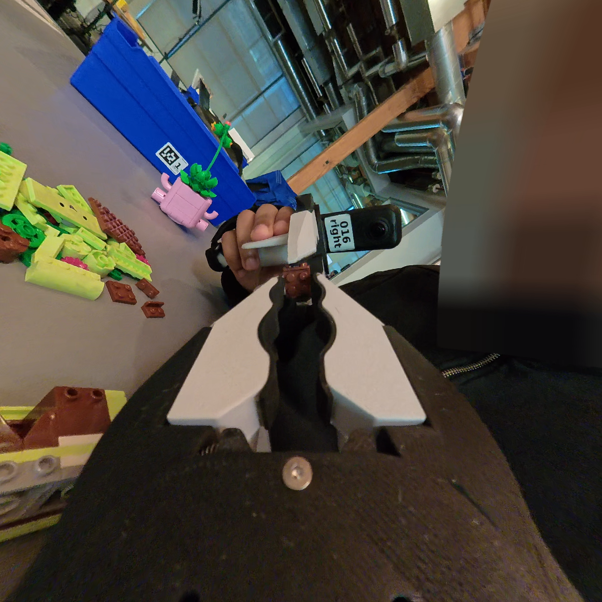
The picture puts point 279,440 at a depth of 21.8 centimeters.
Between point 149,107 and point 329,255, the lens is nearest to point 149,107.
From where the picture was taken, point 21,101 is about 21.6 centimeters away.
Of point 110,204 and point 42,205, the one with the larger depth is point 110,204.
